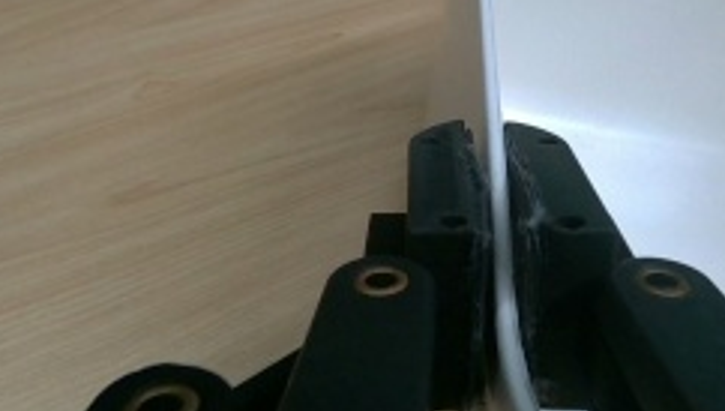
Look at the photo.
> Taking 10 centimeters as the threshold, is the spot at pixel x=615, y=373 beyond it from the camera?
Nope.
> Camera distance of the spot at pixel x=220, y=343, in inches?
Measured from the camera, the spot at pixel x=220, y=343 is 9.0 inches away.
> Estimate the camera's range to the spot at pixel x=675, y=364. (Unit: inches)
Measured from the camera, the spot at pixel x=675, y=364 is 2.3 inches away.
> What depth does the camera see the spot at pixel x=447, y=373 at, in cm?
The camera sees the spot at pixel x=447, y=373 at a depth of 8.1 centimeters.
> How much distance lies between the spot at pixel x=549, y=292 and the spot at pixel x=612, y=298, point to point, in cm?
A straight line from the spot at pixel x=549, y=292 to the spot at pixel x=612, y=298 would be 0.9 centimeters long.
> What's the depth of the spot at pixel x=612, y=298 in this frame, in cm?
The spot at pixel x=612, y=298 sits 7.0 centimeters from the camera.
